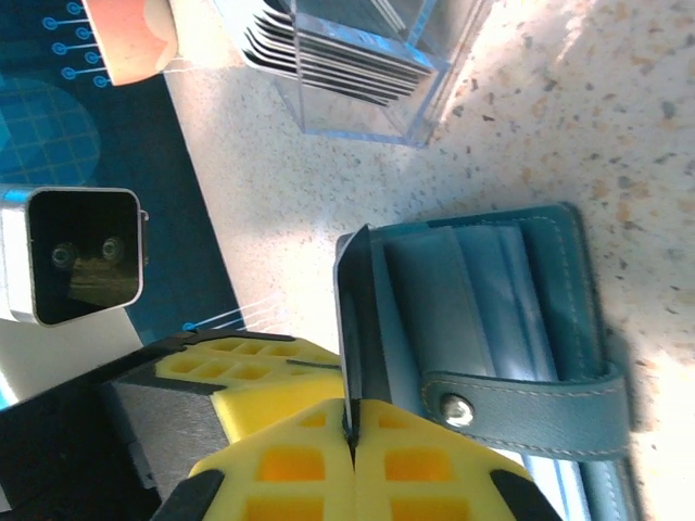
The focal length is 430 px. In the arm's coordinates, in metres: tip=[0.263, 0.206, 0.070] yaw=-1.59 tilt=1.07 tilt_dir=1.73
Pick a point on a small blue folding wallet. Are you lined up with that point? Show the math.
Small blue folding wallet: pixel (491, 317)
Spot straight below the gripper: (495, 353)
Gap right in the image ~ -0.006 m
Gap up in the image ~ 0.007 m
Image right, in the arm's axes = (cos(yaw), sin(yaw)) = (cos(-1.59), sin(-1.59)) = (-0.019, -1.000)
Image up, in the arm's axes = (-sin(yaw), cos(yaw)) = (1.000, -0.019)
Move = gap right * image right + gap up * image up = -0.006 * (-0.019, -1.000) + 0.007 * (1.000, -0.019) = (0.007, 0.006) m
New position = tip + move = (0.263, 0.206) + (0.007, 0.006) = (0.270, 0.212) m
Distance to move = sqrt(0.007**2 + 0.006**2) = 0.009 m
Lined up (within 0.02 m)? 0.009 < 0.02, so yes
